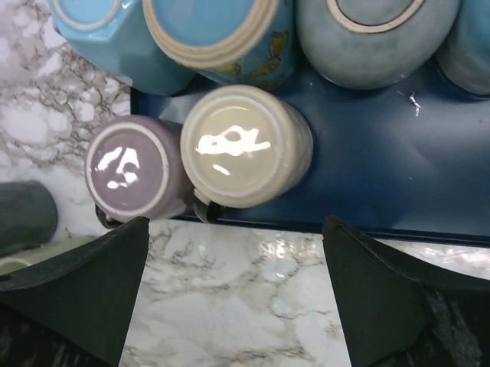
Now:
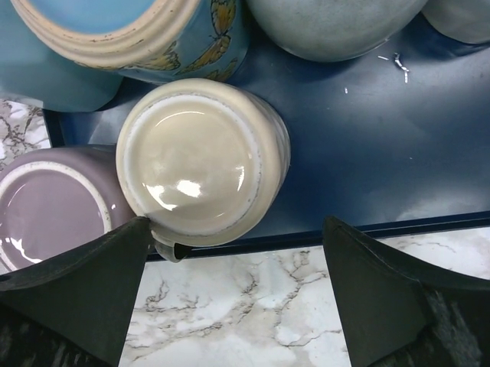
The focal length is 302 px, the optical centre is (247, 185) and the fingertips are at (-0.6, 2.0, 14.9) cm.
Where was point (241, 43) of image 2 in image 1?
[289, 64]
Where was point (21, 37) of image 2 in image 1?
[141, 38]
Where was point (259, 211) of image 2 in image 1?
[274, 187]
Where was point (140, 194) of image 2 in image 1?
[193, 159]
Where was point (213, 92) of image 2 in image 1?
[259, 97]
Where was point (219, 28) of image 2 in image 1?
[273, 53]
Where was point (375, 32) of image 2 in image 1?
[384, 73]
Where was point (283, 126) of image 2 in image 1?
[309, 132]
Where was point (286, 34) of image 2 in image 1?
[322, 63]
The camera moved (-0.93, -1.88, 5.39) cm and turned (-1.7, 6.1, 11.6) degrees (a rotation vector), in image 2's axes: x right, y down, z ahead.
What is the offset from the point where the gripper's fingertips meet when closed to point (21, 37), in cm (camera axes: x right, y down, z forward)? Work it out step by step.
In image 1: (141, 38)
Lens distortion: small
Without the rotation = (141, 38) rotated by (1.7, -6.1, -11.6) degrees = (71, 48)
Shift in x = 71 - 21 = 50 px
Pixels from centre = 71 - 247 = -176 px
Depth = (focal length * move right - pixels from centre * move ahead) / shift = (302 * (-0.93) - (-176) * 5.39) / 50 = (-280.86 - (-948.64)) / 50 = 667.78 / 50 = 13.4 cm
Right of the camera ≈ -10.2 cm
Down from the camera ≈ -6.6 cm
From the fingertips = (right, down, depth) - fingertips = (-10.2, -6.6, 13.4) - (-0.6, 2.0, 14.9) = (-9.6, -8.6, -1.5) cm
If I closed now, would that point be between the fingertips? no
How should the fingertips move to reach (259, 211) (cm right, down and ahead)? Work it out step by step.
In image 1: (274, 187)
Lens distortion: small
Without the rotation = (274, 187) rotated by (1.7, -6.1, -11.6) degrees = (241, 176)
Shift in y = 176 - 211 = -35 px
Pixels from centre = 176 - 185 = -9 px
Depth = (focal length * move down - pixels from centre * move ahead) / shift = (302 * (-1.88) - (-9) * 5.39) / (-35) = (-567.76 - (-48.51)) / (-35) = -519.25 / (-35) = 14.8 cm
Right of the camera = (x - centre x) * depth / focal length = (259 - 247) * 14.8 / 302 = 0.6 cm
Down from the camera = (y - centre y) * depth / focal length = (211 - 185) * 14.8 / 302 = 1.3 cm
From the fingertips = (right, down, depth) - fingertips = (0.6, 1.3, 14.8) - (-0.6, 2.0, 14.9) = (1.2, -0.7, -0.1) cm
If I closed now, would that point be between the fingertips? yes
